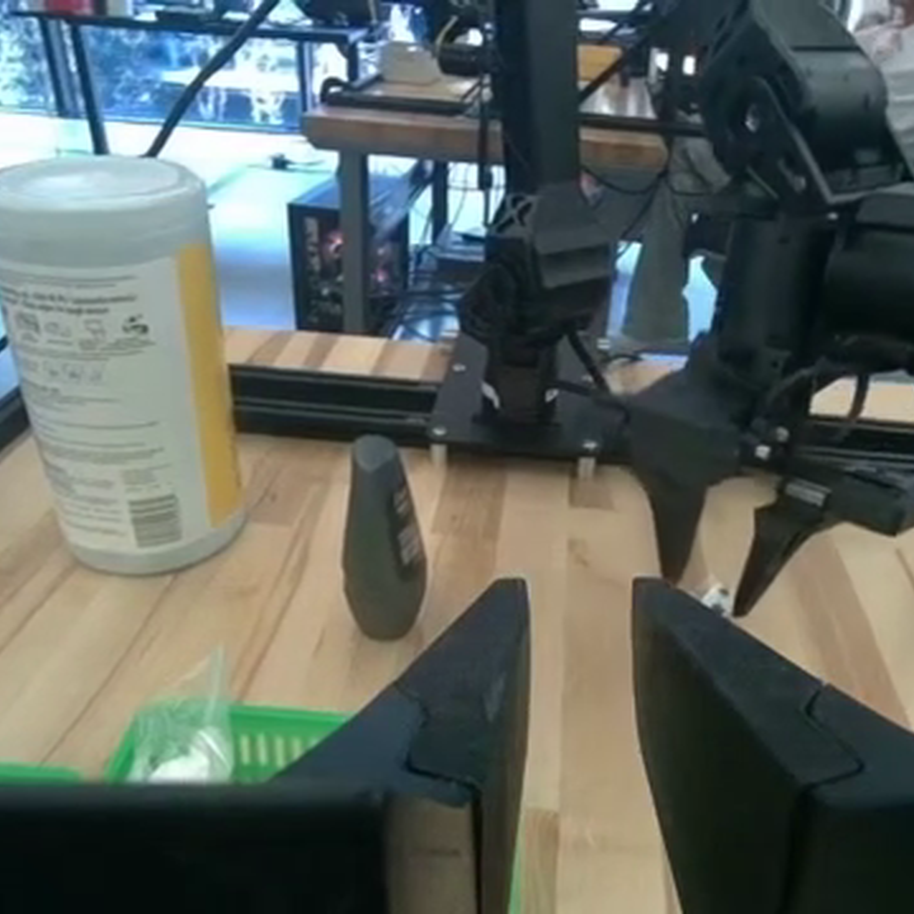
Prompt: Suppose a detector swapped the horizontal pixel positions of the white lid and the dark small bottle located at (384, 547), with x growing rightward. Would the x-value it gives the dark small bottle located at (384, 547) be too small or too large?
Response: too small

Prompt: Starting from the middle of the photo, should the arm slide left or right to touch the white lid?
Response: left

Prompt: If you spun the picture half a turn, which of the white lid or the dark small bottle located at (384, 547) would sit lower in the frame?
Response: the white lid

